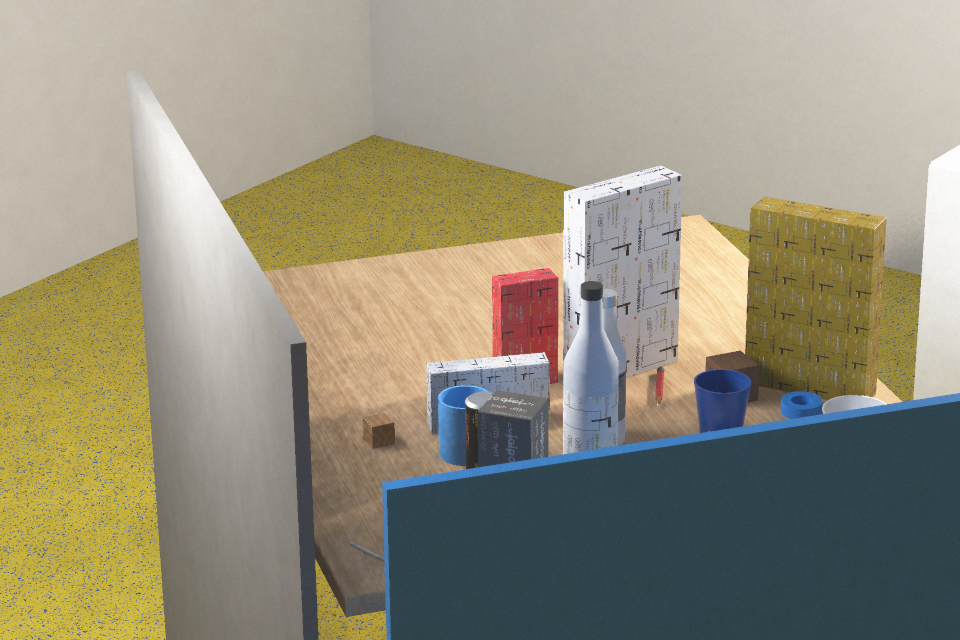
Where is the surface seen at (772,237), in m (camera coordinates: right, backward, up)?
(0.431, -3.720, 0.122)

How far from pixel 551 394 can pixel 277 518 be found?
63.5 cm

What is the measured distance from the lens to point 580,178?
6593 millimetres

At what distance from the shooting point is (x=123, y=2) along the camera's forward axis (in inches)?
239.19

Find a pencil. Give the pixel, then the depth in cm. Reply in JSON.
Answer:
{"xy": [659, 385], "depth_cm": 380.7}

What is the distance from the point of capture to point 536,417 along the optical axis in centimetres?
327.0

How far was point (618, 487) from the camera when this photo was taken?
3006 mm

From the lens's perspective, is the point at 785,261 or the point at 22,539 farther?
the point at 22,539

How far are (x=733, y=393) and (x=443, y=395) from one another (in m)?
0.413

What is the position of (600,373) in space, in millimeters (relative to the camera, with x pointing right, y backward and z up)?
(164, -3437, -73)

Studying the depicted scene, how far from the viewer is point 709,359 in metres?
3.776

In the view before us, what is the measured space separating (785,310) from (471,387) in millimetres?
498

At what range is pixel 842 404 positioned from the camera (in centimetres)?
373.5

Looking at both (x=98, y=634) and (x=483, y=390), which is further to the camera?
(x=98, y=634)

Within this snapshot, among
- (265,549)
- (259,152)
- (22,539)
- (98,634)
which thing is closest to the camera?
(265,549)

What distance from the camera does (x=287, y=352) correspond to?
10.190 feet

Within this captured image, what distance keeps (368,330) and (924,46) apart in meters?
2.269

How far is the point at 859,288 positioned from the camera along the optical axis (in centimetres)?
368.4
